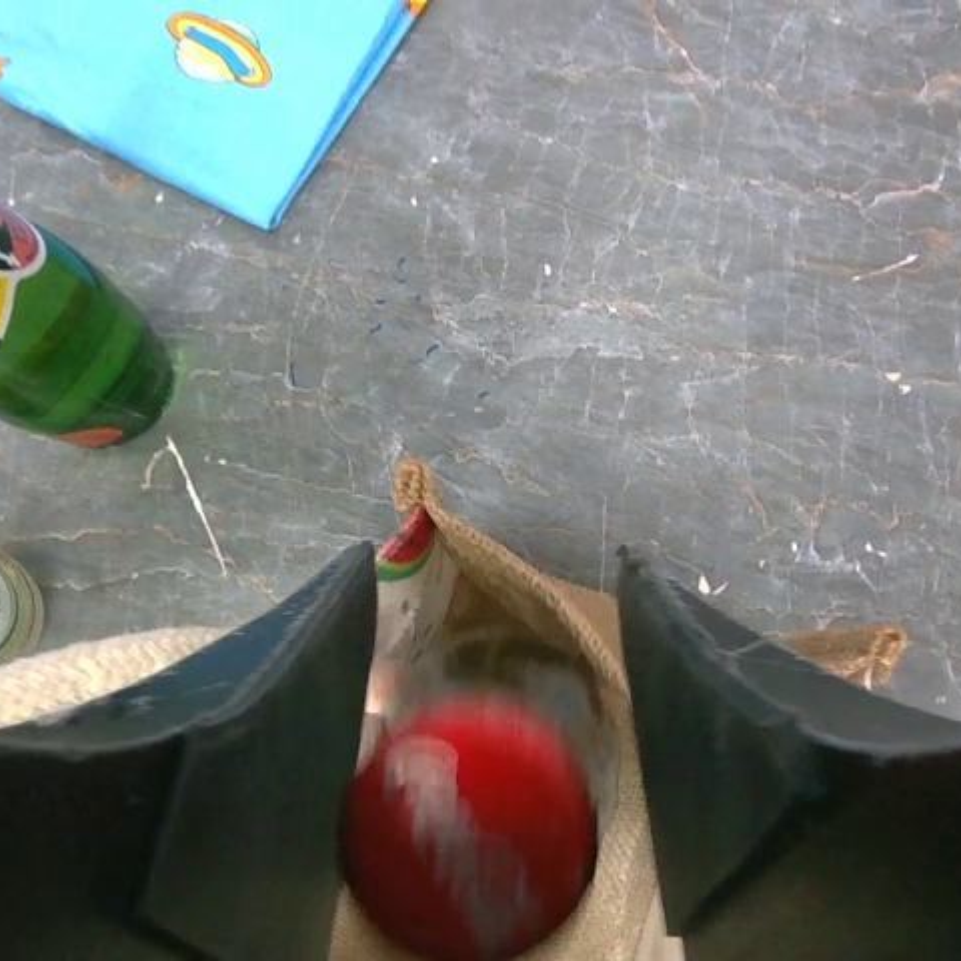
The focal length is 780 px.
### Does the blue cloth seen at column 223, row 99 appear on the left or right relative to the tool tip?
Left

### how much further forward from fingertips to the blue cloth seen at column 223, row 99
29.9 cm

